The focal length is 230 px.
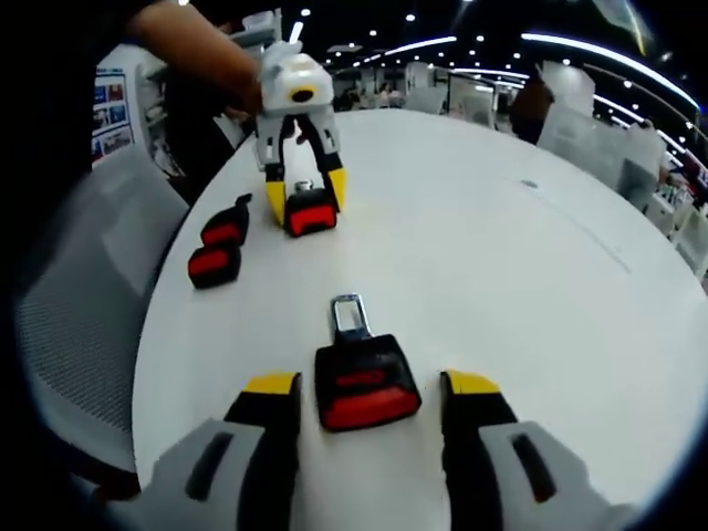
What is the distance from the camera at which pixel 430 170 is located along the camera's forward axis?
0.371 meters

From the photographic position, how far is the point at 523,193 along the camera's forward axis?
1.018ft

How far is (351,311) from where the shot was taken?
16.1 centimetres

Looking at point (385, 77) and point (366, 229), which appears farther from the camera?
point (385, 77)

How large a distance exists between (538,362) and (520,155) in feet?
2.173

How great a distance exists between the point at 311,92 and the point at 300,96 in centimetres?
1.2

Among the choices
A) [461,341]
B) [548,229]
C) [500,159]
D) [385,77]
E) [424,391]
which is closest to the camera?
[424,391]

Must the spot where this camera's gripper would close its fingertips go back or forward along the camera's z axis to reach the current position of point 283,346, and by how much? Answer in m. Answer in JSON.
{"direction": "forward", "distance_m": 0.021}

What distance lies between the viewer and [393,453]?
0.311ft

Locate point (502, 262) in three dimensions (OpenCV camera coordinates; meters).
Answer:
(0.134, -0.008, 0.194)

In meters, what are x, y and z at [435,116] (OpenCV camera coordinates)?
(0.411, -0.864, 1.048)

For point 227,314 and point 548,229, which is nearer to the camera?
point 227,314

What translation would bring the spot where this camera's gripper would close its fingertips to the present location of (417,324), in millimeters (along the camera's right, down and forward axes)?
(34, -25, 29)

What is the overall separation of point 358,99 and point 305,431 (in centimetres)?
635.8

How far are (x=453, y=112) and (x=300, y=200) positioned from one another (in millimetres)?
6218

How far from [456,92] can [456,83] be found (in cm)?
27.0

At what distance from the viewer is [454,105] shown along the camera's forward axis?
4.442 m

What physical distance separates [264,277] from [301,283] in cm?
3.9

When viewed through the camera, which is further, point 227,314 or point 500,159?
point 500,159

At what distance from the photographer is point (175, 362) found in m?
0.132

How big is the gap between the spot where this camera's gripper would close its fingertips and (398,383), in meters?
0.036

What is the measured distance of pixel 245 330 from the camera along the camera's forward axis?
15.6cm

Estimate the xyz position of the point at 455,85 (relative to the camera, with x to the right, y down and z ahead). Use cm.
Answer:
(236.6, -470.5, 415.1)

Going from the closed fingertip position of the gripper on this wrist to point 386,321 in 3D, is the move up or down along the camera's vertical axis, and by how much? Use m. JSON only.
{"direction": "up", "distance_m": 0.027}

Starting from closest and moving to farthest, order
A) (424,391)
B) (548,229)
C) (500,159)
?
(424,391) → (548,229) → (500,159)

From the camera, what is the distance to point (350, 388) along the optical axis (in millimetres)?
94

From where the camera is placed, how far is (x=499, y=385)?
0.115 meters
